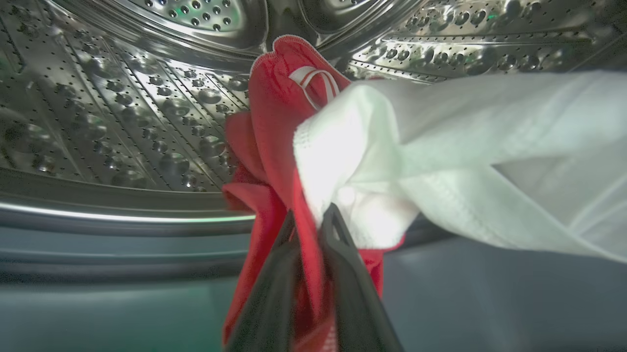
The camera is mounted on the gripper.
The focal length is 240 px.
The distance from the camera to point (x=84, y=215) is 124 millimeters.
